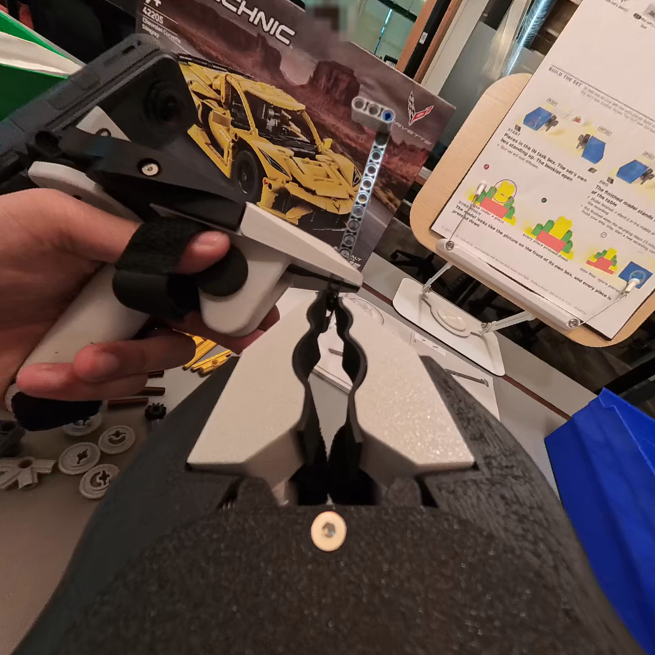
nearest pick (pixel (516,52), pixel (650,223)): pixel (650,223)
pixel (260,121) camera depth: 38.6 cm
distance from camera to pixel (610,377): 281.6 cm
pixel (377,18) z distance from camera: 353.8 cm
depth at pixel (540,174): 37.4 cm
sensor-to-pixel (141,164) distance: 11.8 cm
